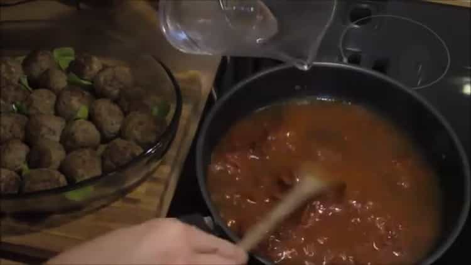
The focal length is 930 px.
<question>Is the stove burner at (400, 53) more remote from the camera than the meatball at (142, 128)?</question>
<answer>Yes</answer>
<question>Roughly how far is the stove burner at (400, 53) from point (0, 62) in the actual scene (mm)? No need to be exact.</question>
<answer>About 476 mm, straight-line.</answer>
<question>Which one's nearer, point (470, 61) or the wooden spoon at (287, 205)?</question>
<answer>I'd say the wooden spoon at (287, 205).</answer>
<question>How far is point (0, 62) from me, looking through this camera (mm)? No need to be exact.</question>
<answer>About 1056 mm.</answer>
